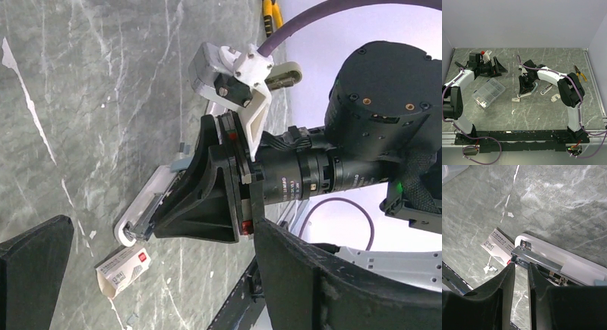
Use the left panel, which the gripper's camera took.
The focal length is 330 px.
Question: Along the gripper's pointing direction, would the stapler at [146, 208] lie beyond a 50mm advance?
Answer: Yep.

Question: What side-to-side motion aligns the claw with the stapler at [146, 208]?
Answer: Estimate: 0.026m to the left.

